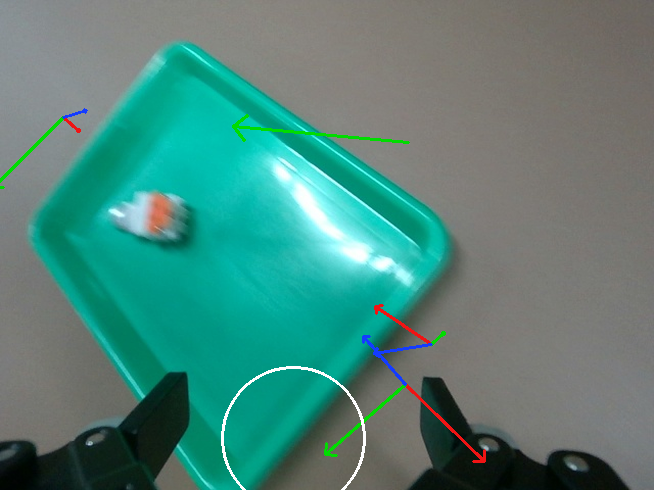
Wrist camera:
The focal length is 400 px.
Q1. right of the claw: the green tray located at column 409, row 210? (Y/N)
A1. Y

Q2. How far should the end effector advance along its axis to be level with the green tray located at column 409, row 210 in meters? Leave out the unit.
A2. 0.117

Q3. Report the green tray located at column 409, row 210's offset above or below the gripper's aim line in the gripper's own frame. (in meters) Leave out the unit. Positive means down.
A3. -0.079

